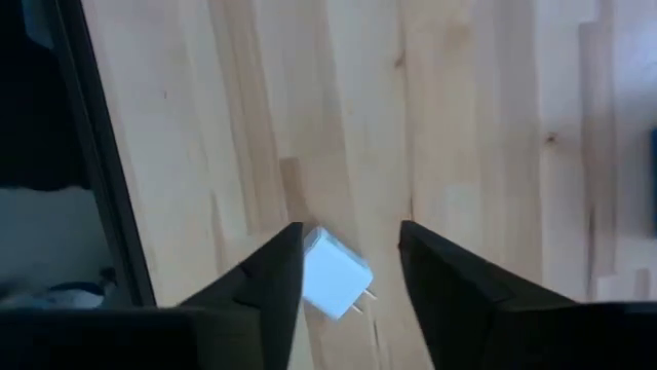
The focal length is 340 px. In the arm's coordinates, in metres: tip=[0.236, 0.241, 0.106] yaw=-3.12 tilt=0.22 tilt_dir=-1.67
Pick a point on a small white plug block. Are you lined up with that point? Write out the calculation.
Small white plug block: at (334, 271)
Spot straight below the gripper: (338, 185)
Gap right in the image ≈ -0.004 m
Gap up in the image ≈ -0.050 m
Image right, in the arm's axes = (cos(yaw), sin(yaw)) = (cos(-3.12), sin(-3.12)) = (-1.000, -0.022)
Image up, in the arm's axes = (-sin(yaw), cos(yaw)) = (0.022, -1.000)
Move = gap right * image right + gap up * image up = -0.004 * (-1.000, -0.022) + (-0.050) * (0.022, -1.000) = (0.003, 0.050) m
New position = tip + move = (0.236, 0.241) + (0.003, 0.050) = (0.239, 0.291) m
Length of the move = sqrt(0.003^2 + 0.050^2) = 0.050 m
Lined up (within 0.02 m)? 0.050 >= 0.02, so no
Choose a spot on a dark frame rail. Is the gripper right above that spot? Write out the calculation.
Dark frame rail: at (98, 154)
Spot straight below the gripper: (338, 185)
Gap right in the image ≈ -0.150 m
Gap up in the image ≈ 0.021 m
Image right, in the arm's axes = (cos(yaw), sin(yaw)) = (cos(-3.12), sin(-3.12)) = (-1.000, -0.022)
Image up, in the arm's axes = (-sin(yaw), cos(yaw)) = (0.022, -1.000)
Move = gap right * image right + gap up * image up = -0.150 * (-1.000, -0.022) + 0.021 * (0.022, -1.000) = (0.150, -0.018) m
New position = tip + move = (0.236, 0.241) + (0.150, -0.018) = (0.386, 0.223) m
Length of the move = sqrt(0.150^2 + (-0.018)^2) = 0.151 m
Lined up (within 0.02 m)? 0.151 >= 0.02, so no
